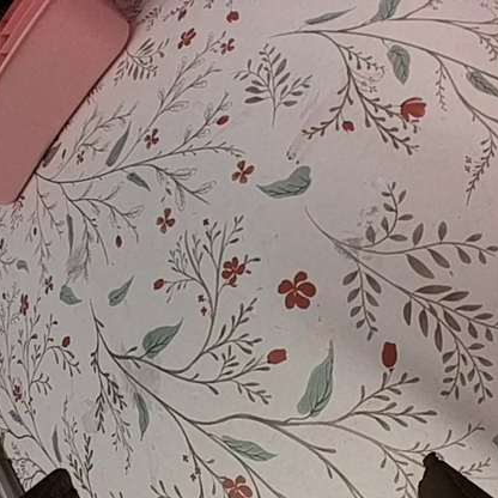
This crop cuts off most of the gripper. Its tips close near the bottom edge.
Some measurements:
(1) Relative to the gripper, how far over to the left or right is the pink organizer at 28,71 in centimeters? Just the number. Count right as positive.
Solution: -17.2
(2) What translation of the gripper, in its own frame, lands the fingertips on the floral table cover at 311,254 in centimeters? Just the number. Positive means right and down and forward.
Solution: 2.8, -2.6, 9.7
(3) From the tips of the fingers, how far forward along the approach axis is the pink organizer at 28,71 in centimeters? Just the number.
Solution: 24.9
